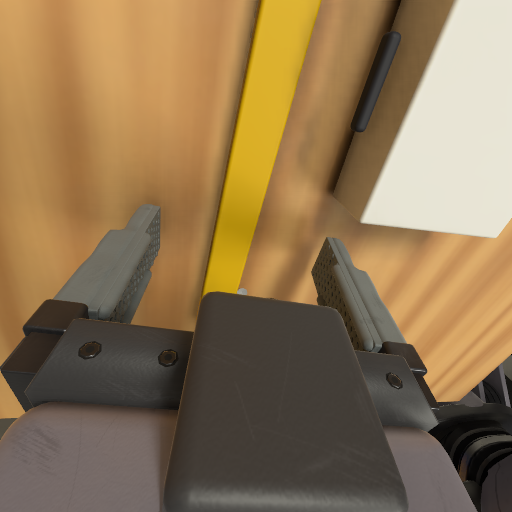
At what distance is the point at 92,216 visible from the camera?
152 millimetres

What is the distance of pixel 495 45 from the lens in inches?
3.89

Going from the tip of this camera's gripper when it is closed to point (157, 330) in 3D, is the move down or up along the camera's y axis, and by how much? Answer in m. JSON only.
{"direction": "down", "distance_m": 0.028}

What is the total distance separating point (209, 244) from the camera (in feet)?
0.567

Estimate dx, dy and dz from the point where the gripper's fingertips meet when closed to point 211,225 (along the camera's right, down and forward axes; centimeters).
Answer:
(-2.0, -1.1, 0.7)

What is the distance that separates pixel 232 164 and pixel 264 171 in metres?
0.017

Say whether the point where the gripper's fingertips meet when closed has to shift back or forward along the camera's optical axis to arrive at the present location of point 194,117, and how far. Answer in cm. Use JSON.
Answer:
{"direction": "back", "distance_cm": 2.6}

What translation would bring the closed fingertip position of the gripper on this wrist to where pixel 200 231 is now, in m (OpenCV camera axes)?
(-0.027, -0.007, 0.009)

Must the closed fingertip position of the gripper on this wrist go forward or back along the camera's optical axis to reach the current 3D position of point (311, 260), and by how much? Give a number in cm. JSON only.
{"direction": "forward", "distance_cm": 3.4}

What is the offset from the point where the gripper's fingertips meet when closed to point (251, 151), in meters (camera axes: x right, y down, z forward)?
(0.006, -0.045, -0.023)

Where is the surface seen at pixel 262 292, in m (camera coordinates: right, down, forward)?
(0.005, 0.028, 0.203)

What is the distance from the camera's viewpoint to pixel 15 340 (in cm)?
19.5

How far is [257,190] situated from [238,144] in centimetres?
2.6

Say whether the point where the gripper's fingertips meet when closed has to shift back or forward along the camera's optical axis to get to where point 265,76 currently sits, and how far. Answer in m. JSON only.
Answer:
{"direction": "back", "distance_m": 0.040}

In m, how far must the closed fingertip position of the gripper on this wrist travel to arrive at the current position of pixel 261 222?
0.021

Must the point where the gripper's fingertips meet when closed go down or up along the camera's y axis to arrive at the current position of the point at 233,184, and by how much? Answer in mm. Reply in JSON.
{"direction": "up", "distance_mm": 30}

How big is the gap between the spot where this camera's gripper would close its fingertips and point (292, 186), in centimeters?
4.4

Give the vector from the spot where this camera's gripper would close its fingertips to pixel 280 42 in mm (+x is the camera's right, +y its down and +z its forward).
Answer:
(18, -81, -46)

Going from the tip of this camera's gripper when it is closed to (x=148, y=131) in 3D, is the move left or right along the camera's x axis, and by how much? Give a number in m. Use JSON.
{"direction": "left", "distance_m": 0.046}

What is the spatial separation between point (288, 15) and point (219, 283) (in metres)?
0.141
